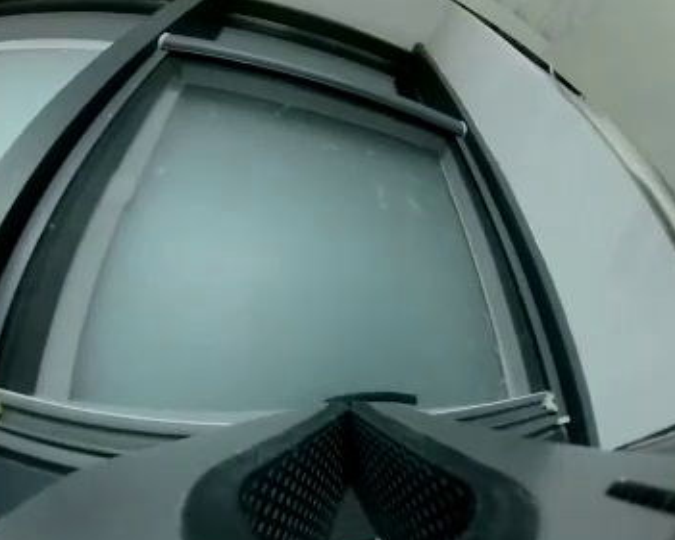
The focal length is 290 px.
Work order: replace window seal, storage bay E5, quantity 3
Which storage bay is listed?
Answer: Bay E5
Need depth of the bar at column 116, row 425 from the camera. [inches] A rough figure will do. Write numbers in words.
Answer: ten inches
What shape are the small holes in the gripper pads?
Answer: They look like small, elongated slots.
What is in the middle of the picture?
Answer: It is a frosted-looking panel set in a dark frame.
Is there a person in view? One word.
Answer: No
